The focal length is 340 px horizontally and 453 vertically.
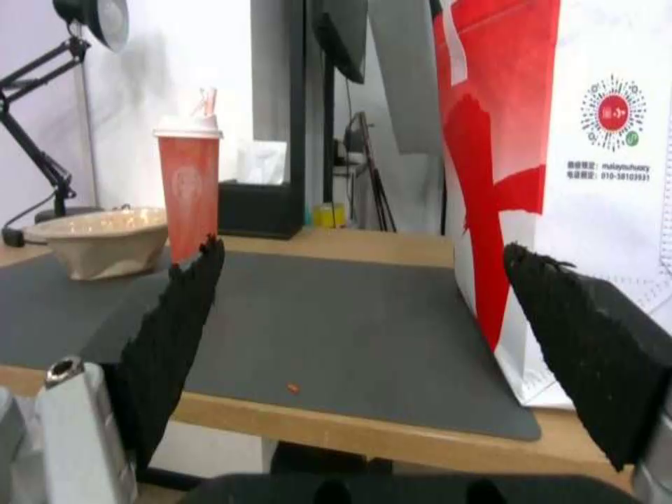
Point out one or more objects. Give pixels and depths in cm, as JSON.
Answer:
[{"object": "bag", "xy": [560, 153], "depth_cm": 27.7}, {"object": "bowl", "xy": [105, 241], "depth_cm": 51.3}, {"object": "cup", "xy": [190, 192], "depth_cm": 45.2}]

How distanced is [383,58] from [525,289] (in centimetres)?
211.8

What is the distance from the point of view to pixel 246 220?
2.713 ft

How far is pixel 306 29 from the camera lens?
1150mm

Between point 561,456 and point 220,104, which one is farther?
point 220,104

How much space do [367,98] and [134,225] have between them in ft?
9.45

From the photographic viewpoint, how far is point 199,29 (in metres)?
0.94

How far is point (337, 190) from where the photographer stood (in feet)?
6.88

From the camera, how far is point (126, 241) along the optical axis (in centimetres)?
52.7

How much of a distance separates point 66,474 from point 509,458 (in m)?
0.30

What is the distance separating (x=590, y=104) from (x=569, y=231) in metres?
0.08

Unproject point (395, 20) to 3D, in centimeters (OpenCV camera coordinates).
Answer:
(30.9, -93.3, 181.7)

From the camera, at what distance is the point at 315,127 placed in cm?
144.9

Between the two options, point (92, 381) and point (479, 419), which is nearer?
point (92, 381)

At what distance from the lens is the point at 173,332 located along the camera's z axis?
0.09 metres

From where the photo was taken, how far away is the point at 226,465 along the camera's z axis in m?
1.20

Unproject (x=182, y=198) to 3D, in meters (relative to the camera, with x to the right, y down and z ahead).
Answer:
(-0.208, -0.053, 0.452)

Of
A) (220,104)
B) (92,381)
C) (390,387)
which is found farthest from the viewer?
(220,104)
